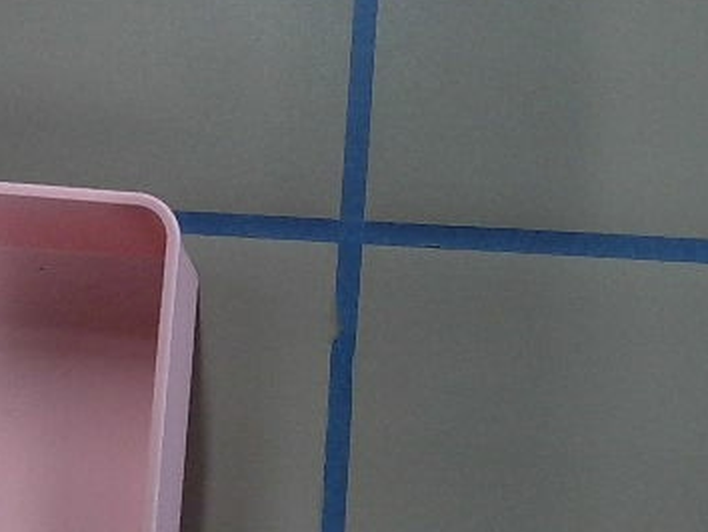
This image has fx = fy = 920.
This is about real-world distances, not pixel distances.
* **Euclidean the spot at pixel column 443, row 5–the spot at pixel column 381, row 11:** 2.7 centimetres
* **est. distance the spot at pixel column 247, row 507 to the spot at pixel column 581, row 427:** 14.2 centimetres
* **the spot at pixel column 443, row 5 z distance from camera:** 41.0 centimetres
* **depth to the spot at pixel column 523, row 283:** 39.9 centimetres
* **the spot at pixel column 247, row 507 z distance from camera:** 38.7 centimetres
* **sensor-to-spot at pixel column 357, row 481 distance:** 38.9 centimetres
